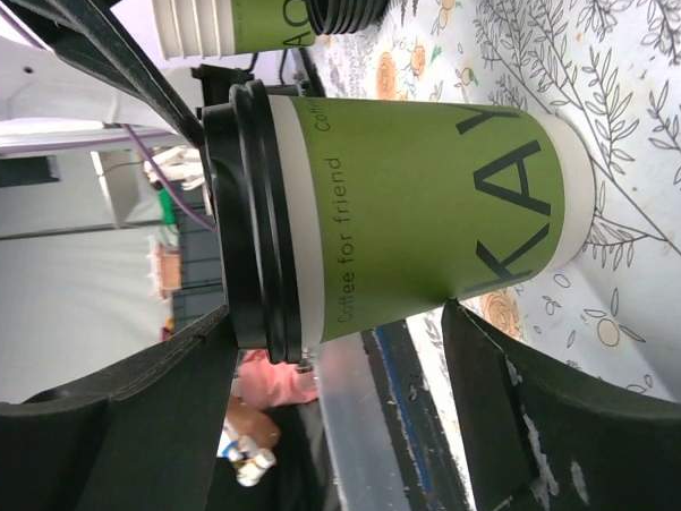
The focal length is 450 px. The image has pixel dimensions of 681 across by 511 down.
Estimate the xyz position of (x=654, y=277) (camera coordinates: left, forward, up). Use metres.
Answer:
(-0.091, 0.127, -0.006)

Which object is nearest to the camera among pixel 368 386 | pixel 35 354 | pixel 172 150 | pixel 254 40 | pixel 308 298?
pixel 308 298

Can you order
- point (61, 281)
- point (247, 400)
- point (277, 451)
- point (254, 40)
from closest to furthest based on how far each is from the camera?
point (254, 40) → point (277, 451) → point (247, 400) → point (61, 281)

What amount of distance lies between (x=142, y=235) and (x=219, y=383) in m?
3.364

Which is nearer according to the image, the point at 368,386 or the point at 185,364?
the point at 185,364

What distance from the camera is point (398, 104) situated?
0.141 metres

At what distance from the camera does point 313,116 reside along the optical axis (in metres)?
0.122

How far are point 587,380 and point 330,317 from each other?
6.6cm

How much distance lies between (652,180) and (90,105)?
0.478m

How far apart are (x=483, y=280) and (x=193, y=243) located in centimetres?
285.0

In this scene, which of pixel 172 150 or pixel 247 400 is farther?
pixel 172 150

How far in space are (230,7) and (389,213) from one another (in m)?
0.363

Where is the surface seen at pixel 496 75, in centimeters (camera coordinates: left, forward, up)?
(-6.7, 18.8, 7.7)

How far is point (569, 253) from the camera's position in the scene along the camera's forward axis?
15.4 centimetres

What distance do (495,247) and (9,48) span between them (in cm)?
46.0

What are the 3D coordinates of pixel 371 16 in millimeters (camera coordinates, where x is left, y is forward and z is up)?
(-20, 295, 160)

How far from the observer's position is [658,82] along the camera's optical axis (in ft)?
0.388

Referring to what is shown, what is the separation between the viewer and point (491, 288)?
151 mm

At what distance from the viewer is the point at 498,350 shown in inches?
3.93

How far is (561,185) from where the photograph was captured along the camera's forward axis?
0.141m

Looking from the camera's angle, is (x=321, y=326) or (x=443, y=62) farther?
(x=443, y=62)

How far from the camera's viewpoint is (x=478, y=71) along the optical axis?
20.1 cm

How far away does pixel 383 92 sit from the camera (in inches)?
12.60
